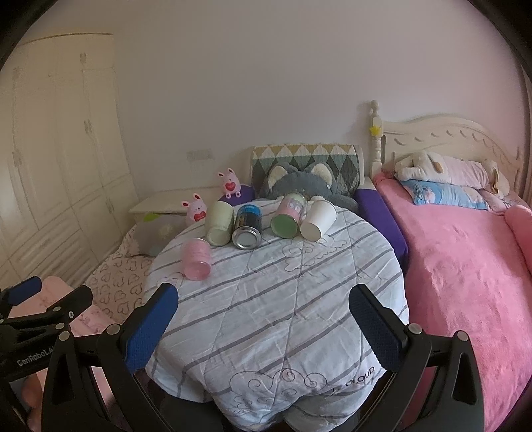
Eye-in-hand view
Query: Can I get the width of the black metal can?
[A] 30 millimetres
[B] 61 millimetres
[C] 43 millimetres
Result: B
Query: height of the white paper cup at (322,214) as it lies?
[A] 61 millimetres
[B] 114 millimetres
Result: A
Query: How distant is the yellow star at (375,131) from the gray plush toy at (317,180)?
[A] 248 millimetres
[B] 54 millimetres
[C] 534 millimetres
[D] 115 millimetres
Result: C
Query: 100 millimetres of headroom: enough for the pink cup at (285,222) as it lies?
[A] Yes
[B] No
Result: A
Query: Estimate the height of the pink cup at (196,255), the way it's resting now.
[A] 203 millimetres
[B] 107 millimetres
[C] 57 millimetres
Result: C
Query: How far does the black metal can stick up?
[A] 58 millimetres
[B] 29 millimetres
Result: A
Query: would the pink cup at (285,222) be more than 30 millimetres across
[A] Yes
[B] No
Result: A
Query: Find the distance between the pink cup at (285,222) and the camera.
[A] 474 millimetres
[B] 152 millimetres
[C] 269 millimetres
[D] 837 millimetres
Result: A
